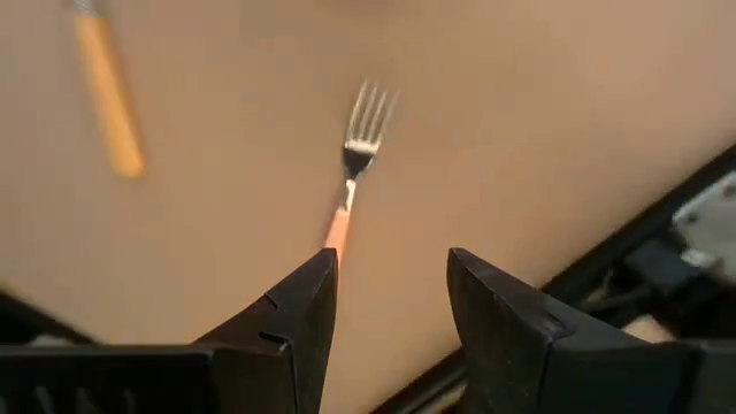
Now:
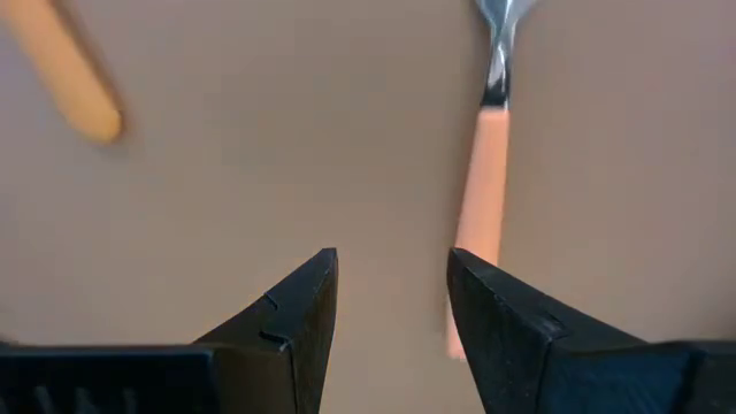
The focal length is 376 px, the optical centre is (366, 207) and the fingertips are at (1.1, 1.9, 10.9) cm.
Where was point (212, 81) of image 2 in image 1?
[206, 159]
